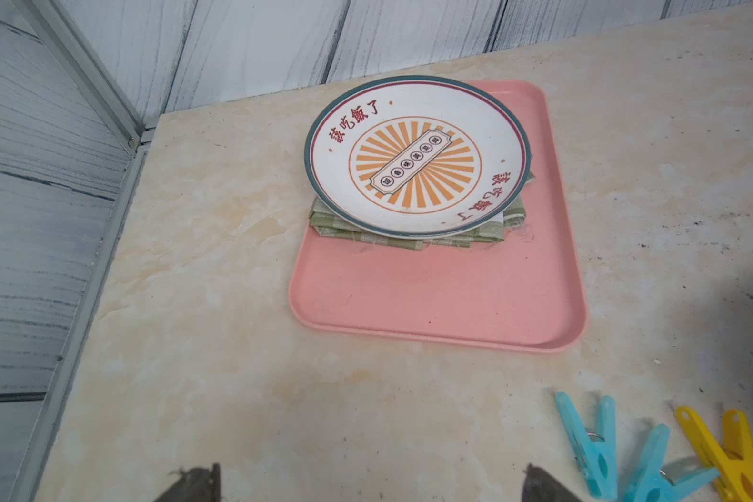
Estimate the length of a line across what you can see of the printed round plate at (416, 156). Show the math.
True size ≈ 19.1 cm
Opposite edges: (304, 157), (529, 157)
Size in the image = 529 - 304 = 225 px
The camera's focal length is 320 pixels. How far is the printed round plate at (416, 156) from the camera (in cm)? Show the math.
Distance from the camera = focal length · true size / size in the image = 320 · 19.1 / 225 = 27.2 cm
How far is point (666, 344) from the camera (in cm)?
21.4
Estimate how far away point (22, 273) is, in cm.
30.3
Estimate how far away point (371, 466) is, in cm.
19.7
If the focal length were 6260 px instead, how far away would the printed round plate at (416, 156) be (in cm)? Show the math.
Distance from the camera = focal length · true size / size in the image = 6260 · 19.1 / 225 = 531.4 cm
